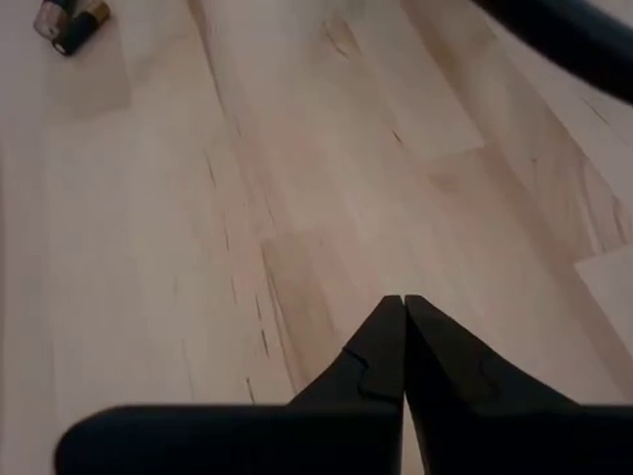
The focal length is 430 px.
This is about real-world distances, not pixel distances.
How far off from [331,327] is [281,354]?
24mm

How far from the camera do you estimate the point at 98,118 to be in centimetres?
24.5

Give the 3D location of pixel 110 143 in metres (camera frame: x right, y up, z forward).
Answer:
(-0.108, 0.050, 0.236)

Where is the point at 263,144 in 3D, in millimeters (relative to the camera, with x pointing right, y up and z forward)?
(-28, 50, 234)

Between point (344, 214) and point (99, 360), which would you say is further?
point (344, 214)

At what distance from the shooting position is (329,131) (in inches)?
9.31

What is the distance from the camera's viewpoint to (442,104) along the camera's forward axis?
0.244 metres

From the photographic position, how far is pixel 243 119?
0.242 metres

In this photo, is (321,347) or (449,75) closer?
(321,347)

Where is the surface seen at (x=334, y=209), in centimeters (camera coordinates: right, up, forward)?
(0.9, 1.4, 21.4)

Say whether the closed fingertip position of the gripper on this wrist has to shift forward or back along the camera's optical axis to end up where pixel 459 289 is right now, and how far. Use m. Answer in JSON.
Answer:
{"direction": "forward", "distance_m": 0.084}

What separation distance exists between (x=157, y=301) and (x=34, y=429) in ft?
0.206

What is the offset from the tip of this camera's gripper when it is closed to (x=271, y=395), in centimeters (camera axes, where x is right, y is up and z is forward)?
(-3.9, -4.4, 6.7)

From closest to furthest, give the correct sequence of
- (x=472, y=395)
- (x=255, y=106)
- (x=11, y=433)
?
(x=472, y=395) → (x=11, y=433) → (x=255, y=106)

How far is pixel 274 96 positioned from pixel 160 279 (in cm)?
12.0

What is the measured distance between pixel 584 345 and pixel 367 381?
6.39 inches

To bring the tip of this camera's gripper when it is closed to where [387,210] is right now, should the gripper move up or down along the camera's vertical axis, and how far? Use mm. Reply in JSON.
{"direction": "up", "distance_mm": 34}

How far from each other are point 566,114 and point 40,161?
29.0cm

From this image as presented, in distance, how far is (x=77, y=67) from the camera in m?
0.263

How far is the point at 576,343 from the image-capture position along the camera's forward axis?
178 mm

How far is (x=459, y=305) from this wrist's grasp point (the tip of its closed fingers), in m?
0.092

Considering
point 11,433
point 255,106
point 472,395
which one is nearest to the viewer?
point 472,395

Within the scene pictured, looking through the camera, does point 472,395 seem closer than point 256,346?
Yes

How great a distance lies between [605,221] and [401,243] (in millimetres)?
109

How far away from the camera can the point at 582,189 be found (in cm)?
21.5

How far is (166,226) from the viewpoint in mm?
212

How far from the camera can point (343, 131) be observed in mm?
236
